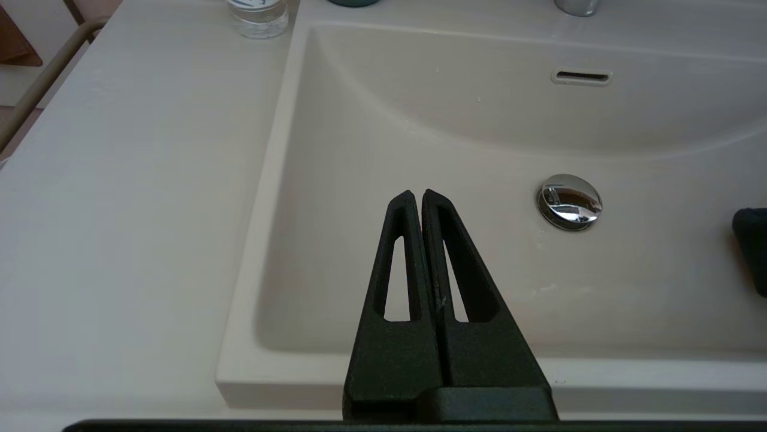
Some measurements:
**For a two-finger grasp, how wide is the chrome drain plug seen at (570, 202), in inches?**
About 2.7 in

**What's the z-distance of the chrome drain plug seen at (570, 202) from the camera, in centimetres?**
About 42.9 cm

